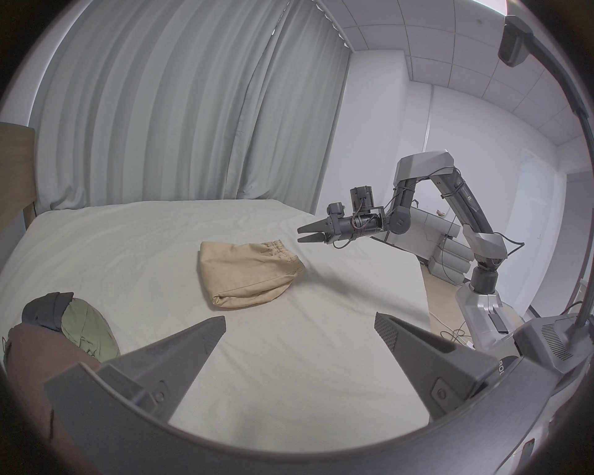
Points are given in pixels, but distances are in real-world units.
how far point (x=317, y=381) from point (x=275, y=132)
Roughly 165.9cm in a straight line.
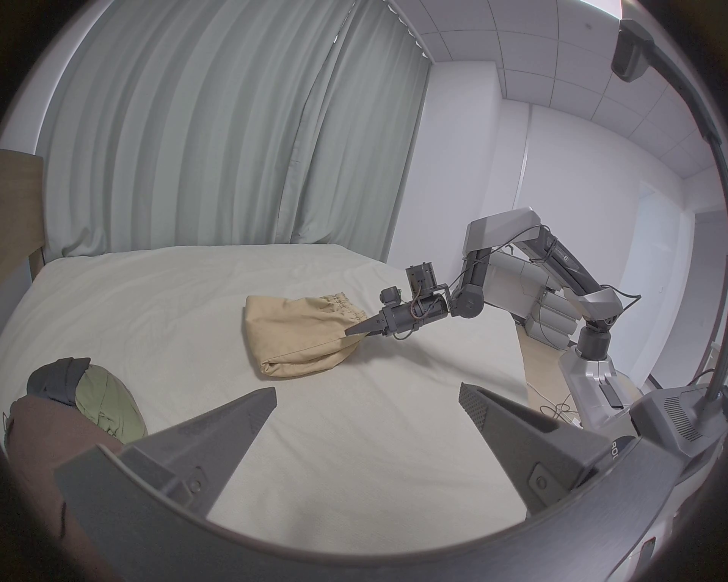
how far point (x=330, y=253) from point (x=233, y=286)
Roughly 82.1cm in a straight line.
